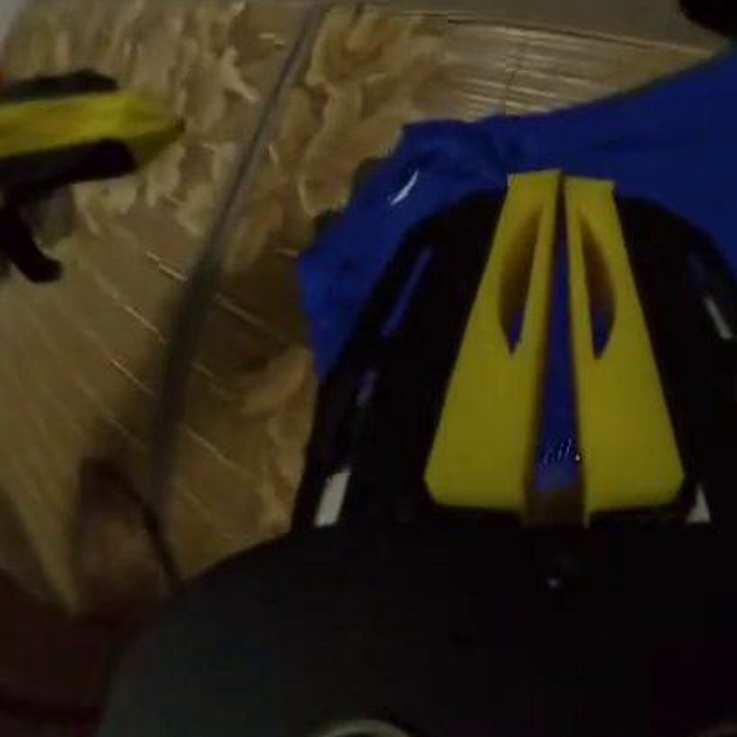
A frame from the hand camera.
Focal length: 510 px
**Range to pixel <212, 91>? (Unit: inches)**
Looks like 17.5 inches.

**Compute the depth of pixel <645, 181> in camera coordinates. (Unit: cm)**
It's 19.9 centimeters away.

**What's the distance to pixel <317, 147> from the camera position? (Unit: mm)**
The depth is 365 millimeters.

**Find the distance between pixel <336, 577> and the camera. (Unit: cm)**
Close to 6.0 centimeters.

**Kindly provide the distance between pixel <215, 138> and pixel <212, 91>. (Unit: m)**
Roughly 0.056 meters.

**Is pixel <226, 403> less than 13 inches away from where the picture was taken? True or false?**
false

